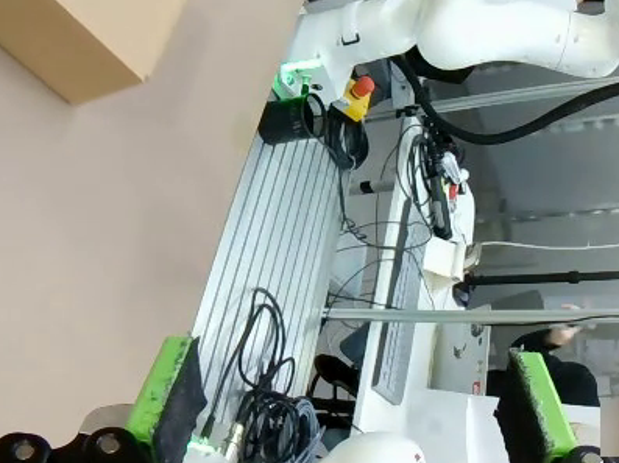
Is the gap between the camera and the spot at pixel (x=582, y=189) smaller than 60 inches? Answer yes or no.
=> no
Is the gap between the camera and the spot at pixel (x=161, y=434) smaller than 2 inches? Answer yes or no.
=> no
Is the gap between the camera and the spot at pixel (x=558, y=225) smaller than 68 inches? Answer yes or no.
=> no
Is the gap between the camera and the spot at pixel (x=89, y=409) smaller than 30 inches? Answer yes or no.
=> yes
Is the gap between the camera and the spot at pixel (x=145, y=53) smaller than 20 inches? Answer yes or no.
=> yes
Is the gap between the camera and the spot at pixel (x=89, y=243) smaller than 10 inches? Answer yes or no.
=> no
